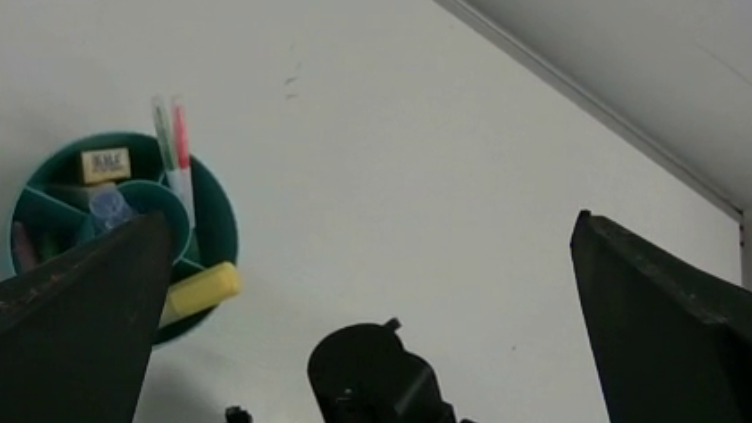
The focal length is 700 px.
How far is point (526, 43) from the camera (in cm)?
98.4
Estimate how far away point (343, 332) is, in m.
0.408
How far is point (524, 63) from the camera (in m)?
0.942
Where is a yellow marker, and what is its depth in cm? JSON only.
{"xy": [199, 293], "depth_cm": 46.6}
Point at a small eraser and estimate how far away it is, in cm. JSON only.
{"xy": [106, 165], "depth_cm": 48.4}
